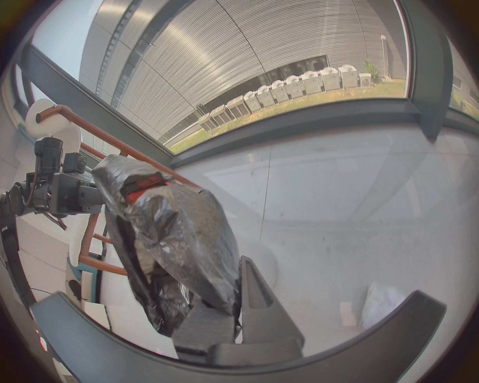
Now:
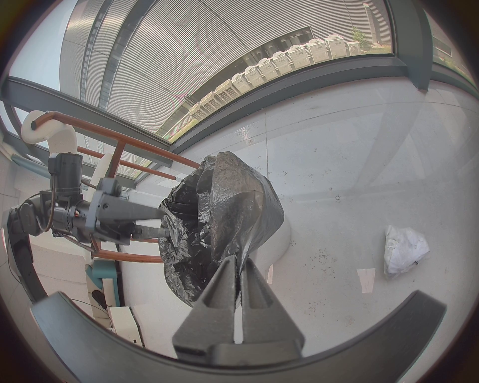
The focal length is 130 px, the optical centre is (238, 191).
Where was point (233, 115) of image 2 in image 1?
[239, 141]
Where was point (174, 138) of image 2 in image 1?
[179, 149]
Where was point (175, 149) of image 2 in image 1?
[178, 161]
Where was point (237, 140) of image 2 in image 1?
[240, 168]
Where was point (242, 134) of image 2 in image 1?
[246, 163]
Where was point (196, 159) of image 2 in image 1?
[196, 178]
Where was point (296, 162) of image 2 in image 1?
[293, 203]
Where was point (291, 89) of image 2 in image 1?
[301, 126]
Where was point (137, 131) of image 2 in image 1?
[143, 136]
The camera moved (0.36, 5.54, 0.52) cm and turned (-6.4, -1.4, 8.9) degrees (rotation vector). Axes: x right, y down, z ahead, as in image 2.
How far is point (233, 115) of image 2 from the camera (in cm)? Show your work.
In image 1: (239, 141)
Lens distortion: too large to triangulate
Depth by eye ≈ 55.2 cm
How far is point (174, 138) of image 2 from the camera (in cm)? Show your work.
In image 1: (179, 149)
Lens distortion: too large to triangulate
Depth by eye ≈ 87.1 cm
